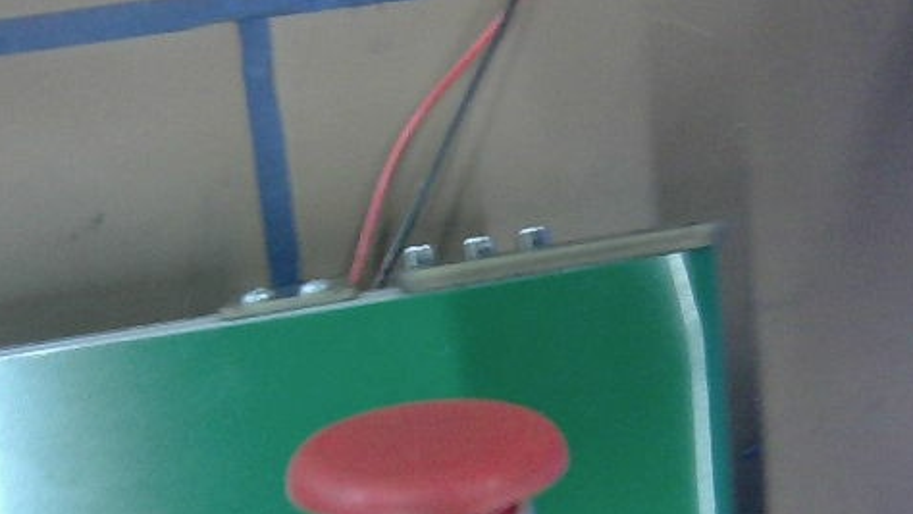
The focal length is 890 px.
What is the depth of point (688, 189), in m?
0.286
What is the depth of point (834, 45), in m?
0.279
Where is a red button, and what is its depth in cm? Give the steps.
Location: (424, 466)
Edges: (289, 469), (565, 469)
Apparent size = 565 - 289 = 276 px
Physical size ≈ 4.2 cm
Distance from the camera = focal length · physical size / apparent size = 890 · 4.2 / 276 = 13.5 cm
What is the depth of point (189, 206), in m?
0.279
